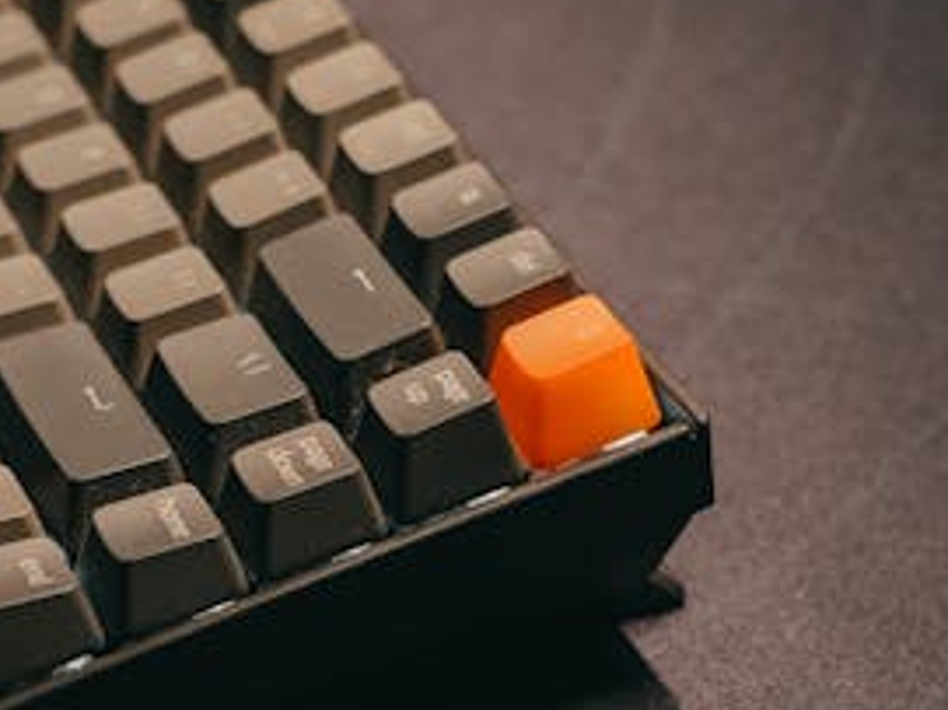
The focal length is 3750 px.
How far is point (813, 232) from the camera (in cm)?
49.6
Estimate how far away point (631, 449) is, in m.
0.42
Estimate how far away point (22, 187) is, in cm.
45.5
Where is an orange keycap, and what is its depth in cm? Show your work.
Pixel: (571, 382)
Opposite edges: (557, 466), (578, 299)
Apparent size = √((578 - 557)² + (466 - 299)²) = 168 px
Physical size ≈ 1.9 cm
Distance from the camera = focal length × physical size / apparent size = 3750 × 1.9 / 168 = 42.4 cm
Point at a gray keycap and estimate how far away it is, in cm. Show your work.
Pixel: (71, 424)
Opposite edges: (12, 337), (120, 494)
Apparent size = √((120 - 12)² + (494 - 337)²) = 191 px
Physical size ≈ 2.2 cm
Distance from the camera = focal length × physical size / apparent size = 3750 × 2.2 / 191 = 43.2 cm
